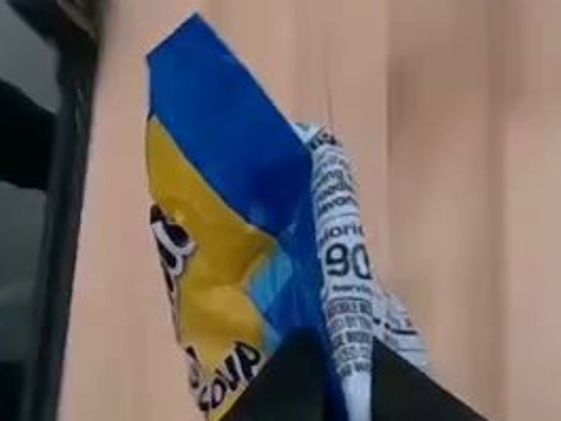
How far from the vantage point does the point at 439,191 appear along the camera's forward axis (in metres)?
0.303

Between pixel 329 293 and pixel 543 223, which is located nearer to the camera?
pixel 329 293

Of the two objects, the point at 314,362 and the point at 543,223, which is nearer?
the point at 314,362

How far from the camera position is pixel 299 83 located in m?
0.330

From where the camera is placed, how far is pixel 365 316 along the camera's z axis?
94 mm

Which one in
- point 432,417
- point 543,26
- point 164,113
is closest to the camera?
point 432,417

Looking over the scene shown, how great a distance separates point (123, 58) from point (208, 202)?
0.855ft

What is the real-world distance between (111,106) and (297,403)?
0.293 metres

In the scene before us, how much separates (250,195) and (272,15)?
0.824 feet

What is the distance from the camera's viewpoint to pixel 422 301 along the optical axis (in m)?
0.291

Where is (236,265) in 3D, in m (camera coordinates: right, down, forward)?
(-0.007, 0.009, 0.114)

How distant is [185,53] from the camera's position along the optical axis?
0.379ft

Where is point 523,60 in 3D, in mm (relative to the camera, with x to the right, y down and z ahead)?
(109, -67, 312)

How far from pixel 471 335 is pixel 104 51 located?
0.228 meters

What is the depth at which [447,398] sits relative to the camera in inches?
3.12

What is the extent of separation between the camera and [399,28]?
0.329m

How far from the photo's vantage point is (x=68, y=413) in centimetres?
30.6

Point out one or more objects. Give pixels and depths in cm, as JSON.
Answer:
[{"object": "black frame rail", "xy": [68, 170], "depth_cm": 34.1}]
